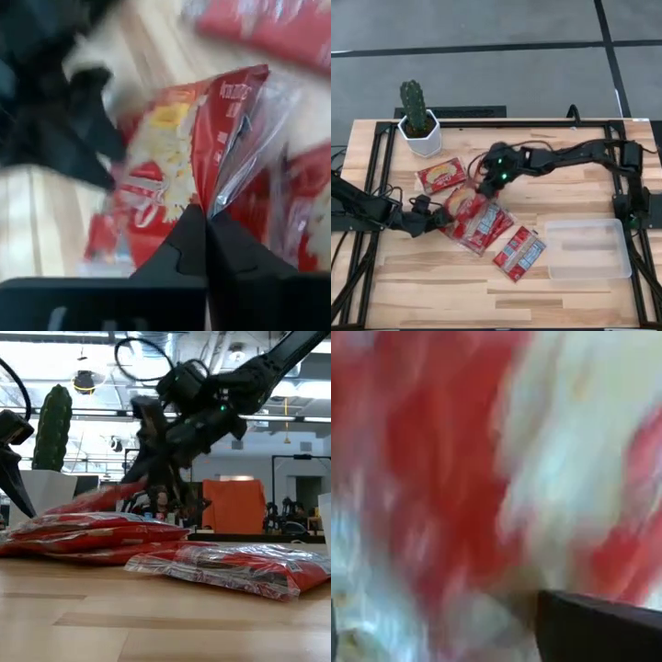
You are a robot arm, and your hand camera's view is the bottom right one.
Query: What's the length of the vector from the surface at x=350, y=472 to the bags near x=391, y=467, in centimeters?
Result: approx. 0.9cm
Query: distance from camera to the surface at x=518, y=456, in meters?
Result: approx. 0.129m
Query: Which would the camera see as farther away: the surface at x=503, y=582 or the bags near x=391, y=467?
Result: the surface at x=503, y=582
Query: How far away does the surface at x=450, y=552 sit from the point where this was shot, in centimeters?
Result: approx. 12.2cm
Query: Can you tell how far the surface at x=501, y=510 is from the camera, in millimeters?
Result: approx. 128mm
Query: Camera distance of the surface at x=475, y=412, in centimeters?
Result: approx. 12.0cm
